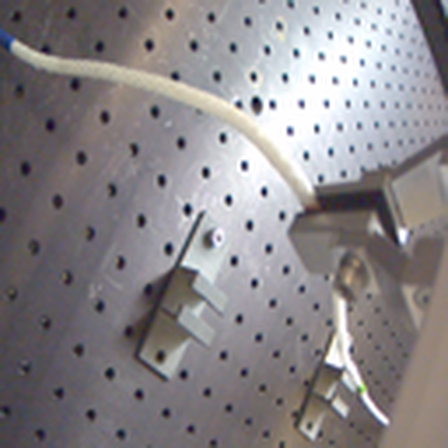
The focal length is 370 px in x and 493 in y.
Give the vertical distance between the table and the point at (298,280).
Its height is 0.0 inches.

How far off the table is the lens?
The camera is at 8.8 inches.

